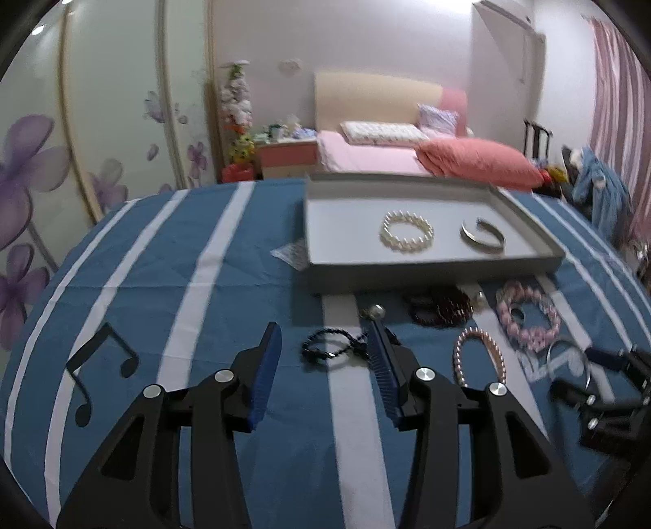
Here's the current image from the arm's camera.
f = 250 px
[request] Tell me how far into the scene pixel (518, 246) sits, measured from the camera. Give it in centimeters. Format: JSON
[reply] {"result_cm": 27.0}
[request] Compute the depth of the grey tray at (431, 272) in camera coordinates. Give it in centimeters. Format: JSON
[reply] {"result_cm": 20.0}
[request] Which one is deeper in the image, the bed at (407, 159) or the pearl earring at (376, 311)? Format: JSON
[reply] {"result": "bed"}
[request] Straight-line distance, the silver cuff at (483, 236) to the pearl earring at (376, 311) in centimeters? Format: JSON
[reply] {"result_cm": 20.8}
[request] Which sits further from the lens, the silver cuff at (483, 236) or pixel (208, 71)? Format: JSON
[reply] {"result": "pixel (208, 71)"}
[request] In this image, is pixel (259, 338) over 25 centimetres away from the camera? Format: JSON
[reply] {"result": false}
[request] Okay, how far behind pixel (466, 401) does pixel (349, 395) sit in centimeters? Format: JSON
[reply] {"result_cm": 8.2}
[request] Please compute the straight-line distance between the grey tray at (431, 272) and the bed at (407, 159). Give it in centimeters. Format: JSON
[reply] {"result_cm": 149.2}
